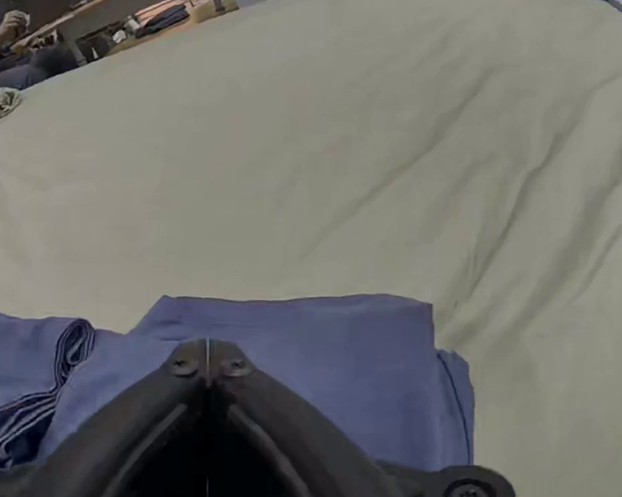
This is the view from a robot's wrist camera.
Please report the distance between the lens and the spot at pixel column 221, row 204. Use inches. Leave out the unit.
11.9
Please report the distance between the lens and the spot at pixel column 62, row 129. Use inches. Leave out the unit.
20.7
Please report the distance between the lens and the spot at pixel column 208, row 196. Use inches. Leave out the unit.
12.4
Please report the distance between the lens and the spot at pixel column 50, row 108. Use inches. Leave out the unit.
25.8
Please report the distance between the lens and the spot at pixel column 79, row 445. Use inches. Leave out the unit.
2.4
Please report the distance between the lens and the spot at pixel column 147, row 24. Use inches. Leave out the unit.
64.0
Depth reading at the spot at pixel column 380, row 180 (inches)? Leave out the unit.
11.1
